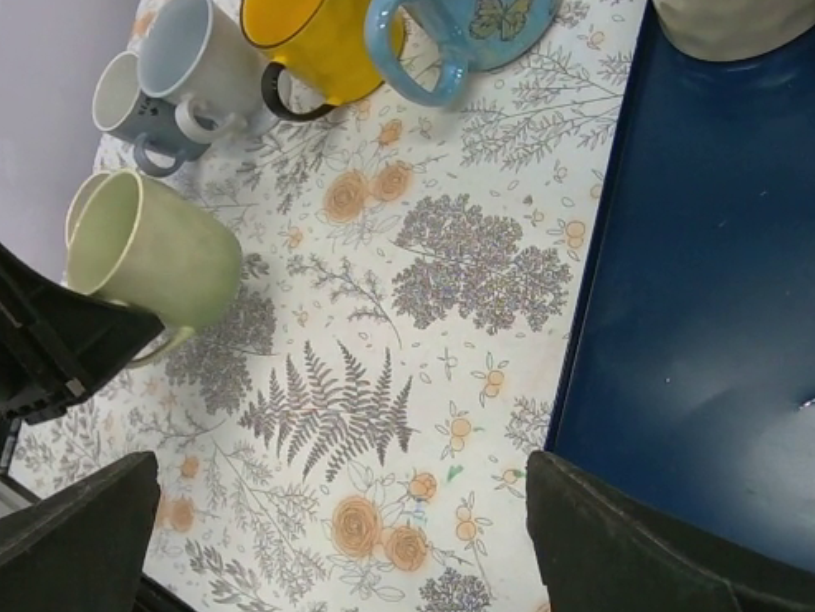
Loading items starting from the right side of the image, is the handle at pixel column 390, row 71 loaded after or before the mug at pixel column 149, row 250? Before
Measuring horizontal pixel position from the image's left edge, is the mug nearer to that edge than the handle? Yes
Working up from the photo's lower edge, would the handle be met sooner than the mug? No
